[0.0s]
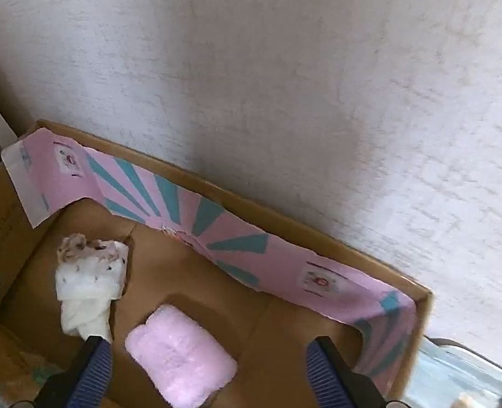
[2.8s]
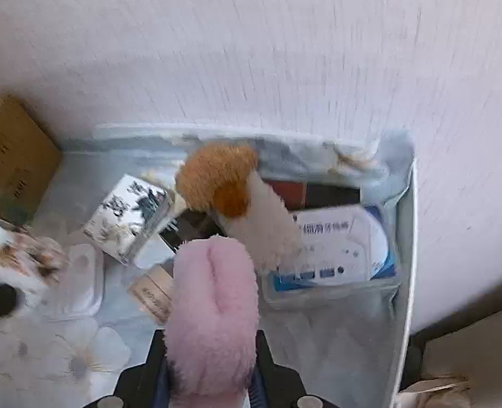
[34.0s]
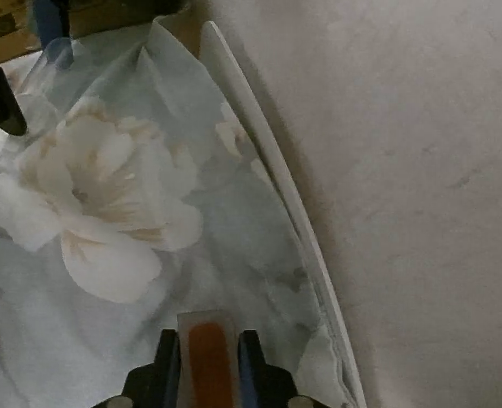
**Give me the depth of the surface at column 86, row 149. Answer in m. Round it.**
0.15 m

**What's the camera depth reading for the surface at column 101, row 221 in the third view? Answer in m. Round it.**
0.13 m

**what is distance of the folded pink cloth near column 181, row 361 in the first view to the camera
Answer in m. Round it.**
0.21 m

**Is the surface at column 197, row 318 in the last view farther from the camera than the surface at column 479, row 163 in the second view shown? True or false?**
false

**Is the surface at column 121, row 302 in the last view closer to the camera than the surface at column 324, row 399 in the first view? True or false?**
false

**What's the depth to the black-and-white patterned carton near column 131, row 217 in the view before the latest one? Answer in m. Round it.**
0.23 m

